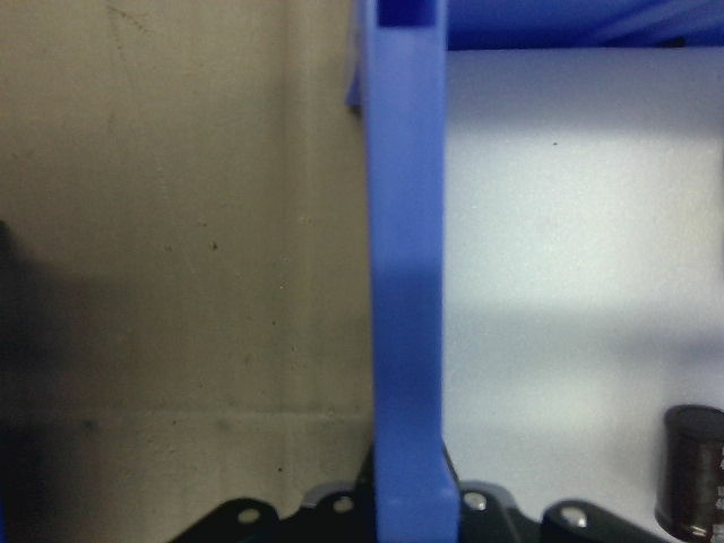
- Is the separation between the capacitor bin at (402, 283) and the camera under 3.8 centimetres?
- no
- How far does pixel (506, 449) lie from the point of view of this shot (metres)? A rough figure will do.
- around 0.24 metres
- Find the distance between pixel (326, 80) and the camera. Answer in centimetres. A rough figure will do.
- around 20 centimetres
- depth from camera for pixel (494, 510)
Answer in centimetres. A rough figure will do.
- around 12 centimetres
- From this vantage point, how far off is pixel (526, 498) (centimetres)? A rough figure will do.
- around 12 centimetres
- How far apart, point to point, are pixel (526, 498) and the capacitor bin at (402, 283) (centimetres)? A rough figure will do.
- around 6 centimetres
